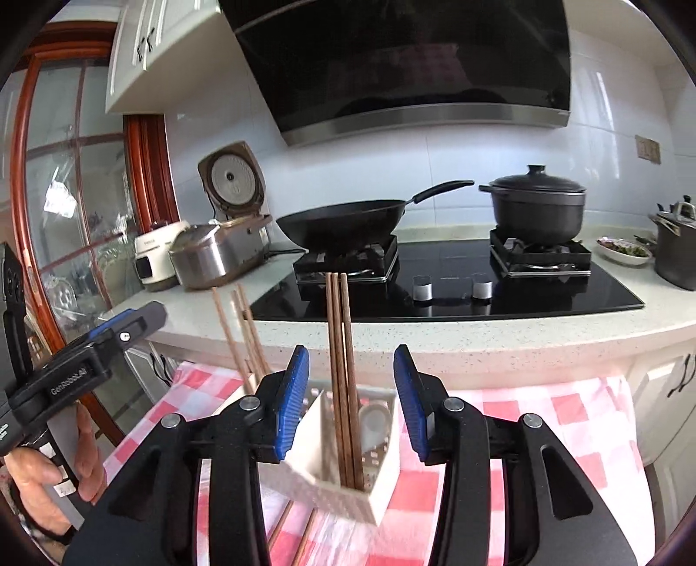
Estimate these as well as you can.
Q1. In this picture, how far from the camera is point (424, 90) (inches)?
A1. Estimated at 22.2 inches.

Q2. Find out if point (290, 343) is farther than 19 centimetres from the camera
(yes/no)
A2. Yes

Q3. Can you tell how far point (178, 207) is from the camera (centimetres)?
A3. Its depth is about 112.5 centimetres.

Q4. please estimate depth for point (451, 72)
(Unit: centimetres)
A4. About 49.8 centimetres.

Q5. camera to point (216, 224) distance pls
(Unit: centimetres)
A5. 68.2 centimetres, roughly.

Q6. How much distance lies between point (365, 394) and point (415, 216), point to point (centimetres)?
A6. Estimated: 74.7 centimetres.

